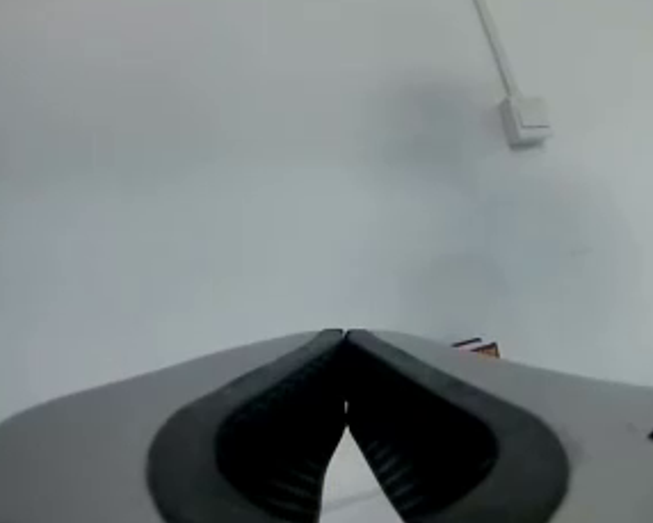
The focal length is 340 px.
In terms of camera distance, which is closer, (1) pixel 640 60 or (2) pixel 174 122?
(2) pixel 174 122

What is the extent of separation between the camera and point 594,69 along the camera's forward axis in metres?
0.590

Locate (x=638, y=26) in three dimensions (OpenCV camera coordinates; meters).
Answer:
(0.916, -0.614, 0.615)

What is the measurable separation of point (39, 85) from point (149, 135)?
0.985 ft

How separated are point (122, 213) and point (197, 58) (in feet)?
1.022

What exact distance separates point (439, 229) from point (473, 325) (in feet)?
0.543

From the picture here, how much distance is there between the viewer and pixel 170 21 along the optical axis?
53.9cm

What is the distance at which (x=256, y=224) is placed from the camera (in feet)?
1.742

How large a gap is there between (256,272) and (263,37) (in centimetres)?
43.2

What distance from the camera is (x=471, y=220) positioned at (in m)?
0.551

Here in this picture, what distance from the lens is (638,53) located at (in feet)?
1.989

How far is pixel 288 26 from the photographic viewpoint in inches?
21.73

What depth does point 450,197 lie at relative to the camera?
1.809 feet

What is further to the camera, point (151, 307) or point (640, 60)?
point (640, 60)

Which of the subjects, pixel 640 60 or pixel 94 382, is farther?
pixel 640 60

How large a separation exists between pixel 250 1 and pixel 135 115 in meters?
0.325

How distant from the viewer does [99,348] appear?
19.94 inches

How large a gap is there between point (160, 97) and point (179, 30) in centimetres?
15.4

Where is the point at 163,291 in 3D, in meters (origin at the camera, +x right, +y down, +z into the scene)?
(-0.249, 0.053, 0.518)

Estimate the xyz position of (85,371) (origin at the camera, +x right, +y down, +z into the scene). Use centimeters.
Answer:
(-37.6, 19.1, 50.3)

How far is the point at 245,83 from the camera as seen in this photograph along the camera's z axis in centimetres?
54.2
